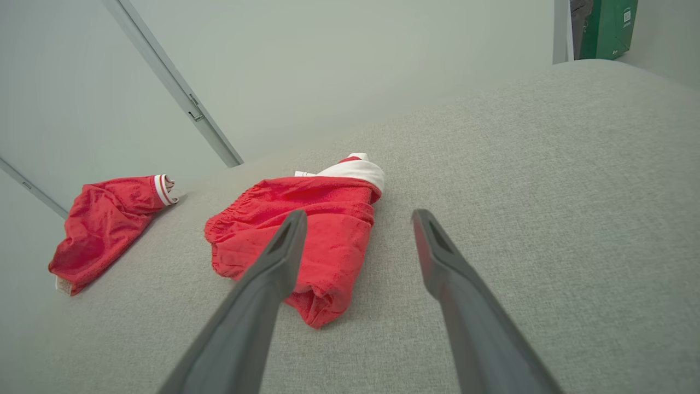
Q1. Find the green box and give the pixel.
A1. x=607, y=27

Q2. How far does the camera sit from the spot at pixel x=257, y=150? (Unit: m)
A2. 0.863

